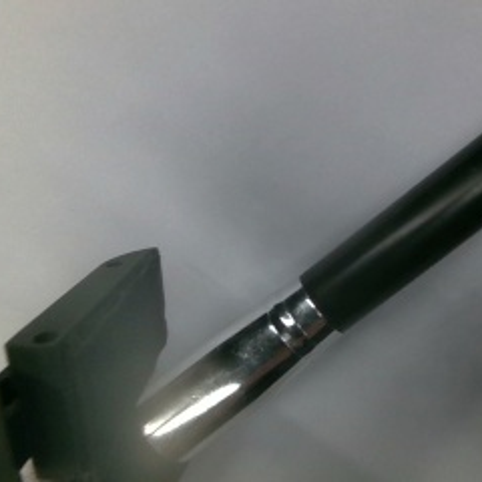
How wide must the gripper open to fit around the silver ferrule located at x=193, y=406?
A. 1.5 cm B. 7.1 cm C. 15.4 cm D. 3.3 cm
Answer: A
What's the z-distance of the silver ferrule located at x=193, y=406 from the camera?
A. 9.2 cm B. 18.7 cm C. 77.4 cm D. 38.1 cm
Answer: A
